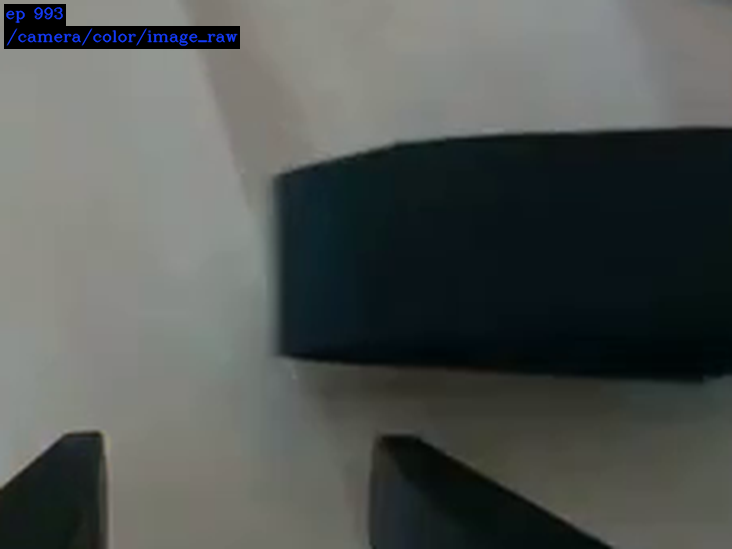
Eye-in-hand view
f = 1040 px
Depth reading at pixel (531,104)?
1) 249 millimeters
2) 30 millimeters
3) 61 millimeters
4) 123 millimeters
4
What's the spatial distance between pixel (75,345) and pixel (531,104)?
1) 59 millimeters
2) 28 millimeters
1
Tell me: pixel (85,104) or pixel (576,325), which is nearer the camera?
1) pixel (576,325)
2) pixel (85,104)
1
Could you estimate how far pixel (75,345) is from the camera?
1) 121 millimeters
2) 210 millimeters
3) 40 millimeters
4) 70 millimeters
1
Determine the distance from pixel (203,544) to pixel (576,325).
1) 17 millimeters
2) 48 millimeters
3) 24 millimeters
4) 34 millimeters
2
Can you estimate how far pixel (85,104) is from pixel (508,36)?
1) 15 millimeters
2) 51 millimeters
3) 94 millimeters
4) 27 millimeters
2
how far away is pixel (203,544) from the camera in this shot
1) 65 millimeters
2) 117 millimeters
2
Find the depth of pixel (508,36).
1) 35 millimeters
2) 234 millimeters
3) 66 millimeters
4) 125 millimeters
4
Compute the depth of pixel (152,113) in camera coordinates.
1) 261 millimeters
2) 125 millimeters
2
